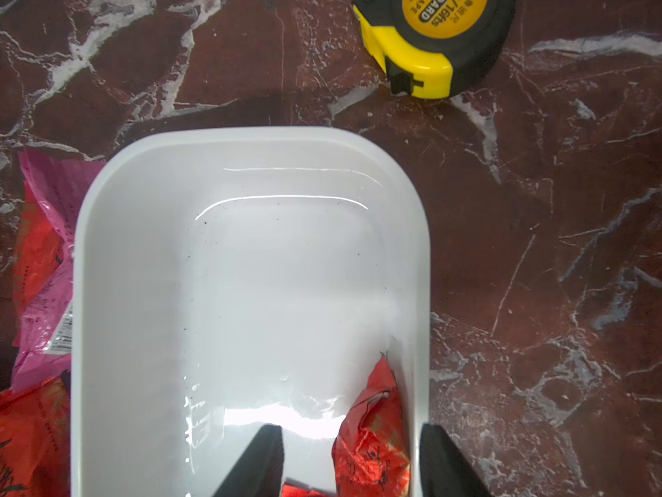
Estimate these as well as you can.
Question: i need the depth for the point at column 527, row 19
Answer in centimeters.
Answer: Around 18.5 centimeters

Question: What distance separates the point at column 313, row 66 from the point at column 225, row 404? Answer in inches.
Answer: Around 8.3 inches

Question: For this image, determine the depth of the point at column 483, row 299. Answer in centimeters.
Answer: Around 18.6 centimeters

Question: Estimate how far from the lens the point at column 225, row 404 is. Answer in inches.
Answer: Around 8.3 inches

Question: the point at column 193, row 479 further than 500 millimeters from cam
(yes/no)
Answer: No

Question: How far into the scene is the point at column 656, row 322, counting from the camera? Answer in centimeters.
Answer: Around 16.8 centimeters

